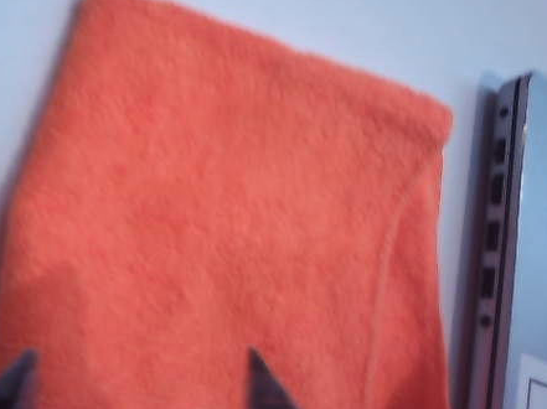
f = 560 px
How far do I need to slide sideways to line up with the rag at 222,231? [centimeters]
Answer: right 1.7 centimeters
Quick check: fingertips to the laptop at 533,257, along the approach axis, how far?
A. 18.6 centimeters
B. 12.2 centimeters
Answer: B
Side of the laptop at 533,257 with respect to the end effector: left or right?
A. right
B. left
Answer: A
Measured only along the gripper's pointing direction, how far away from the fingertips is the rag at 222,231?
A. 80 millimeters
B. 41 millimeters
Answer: A
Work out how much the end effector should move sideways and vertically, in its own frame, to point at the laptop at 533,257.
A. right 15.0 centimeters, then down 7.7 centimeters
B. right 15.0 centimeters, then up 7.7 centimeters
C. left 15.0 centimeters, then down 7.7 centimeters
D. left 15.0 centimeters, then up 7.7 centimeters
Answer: A
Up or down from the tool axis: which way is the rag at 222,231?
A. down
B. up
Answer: A
